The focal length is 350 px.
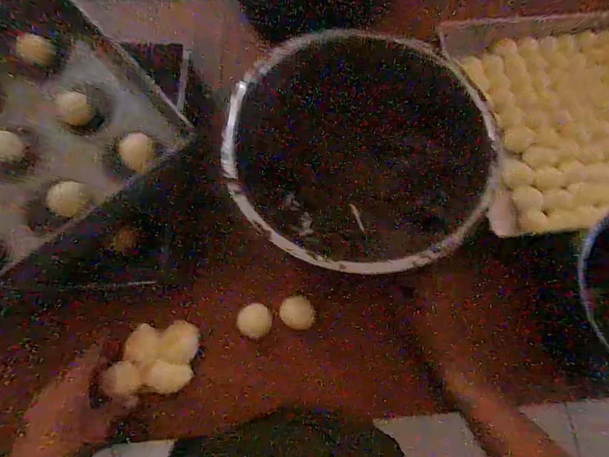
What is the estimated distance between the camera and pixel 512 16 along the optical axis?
599 mm

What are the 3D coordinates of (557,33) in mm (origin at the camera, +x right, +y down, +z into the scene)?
(446, -345, 579)

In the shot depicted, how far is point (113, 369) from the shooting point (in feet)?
1.510

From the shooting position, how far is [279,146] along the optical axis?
529 mm

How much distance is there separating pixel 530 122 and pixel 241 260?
55.5cm

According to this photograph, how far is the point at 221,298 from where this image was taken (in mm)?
516

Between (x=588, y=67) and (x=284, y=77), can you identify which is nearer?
(x=284, y=77)

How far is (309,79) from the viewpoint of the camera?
518 mm

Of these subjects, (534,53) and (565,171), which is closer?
(565,171)

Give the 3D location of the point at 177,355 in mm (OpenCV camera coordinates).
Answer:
(-175, 176, 494)

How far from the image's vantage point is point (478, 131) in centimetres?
46.1

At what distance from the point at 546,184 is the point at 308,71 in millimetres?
430

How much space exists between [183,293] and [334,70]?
0.397 m

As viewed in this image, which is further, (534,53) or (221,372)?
(534,53)

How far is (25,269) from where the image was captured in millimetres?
433

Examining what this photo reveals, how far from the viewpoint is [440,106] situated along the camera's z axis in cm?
49.2

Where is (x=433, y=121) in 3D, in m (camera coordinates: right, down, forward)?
(0.191, -0.158, 0.499)

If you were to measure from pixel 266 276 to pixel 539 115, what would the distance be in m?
0.556

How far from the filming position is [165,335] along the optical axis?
1.621 feet

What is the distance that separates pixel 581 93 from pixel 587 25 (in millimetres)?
109

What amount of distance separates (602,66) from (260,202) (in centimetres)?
62.2
